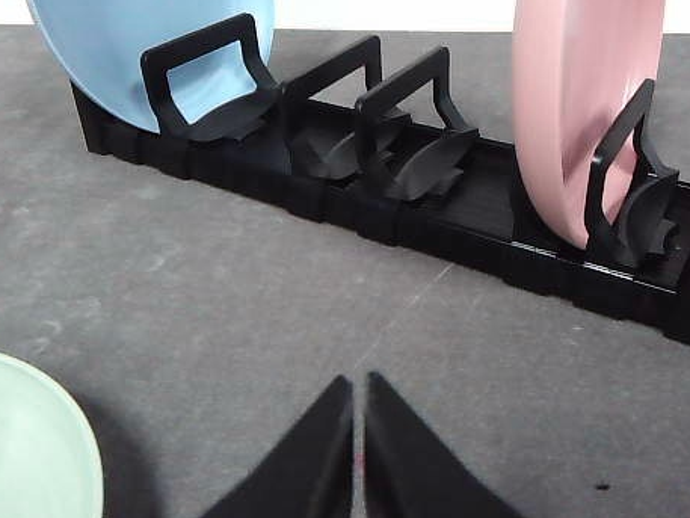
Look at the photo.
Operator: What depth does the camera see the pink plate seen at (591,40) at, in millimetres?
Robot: 359 mm
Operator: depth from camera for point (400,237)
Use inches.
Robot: 14.6 in
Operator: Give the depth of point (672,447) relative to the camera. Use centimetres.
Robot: 25.8 cm
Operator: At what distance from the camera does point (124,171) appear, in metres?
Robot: 0.455 m
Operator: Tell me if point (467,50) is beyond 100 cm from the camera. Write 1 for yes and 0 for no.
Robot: 0
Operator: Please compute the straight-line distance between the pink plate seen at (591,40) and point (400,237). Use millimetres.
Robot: 146 mm
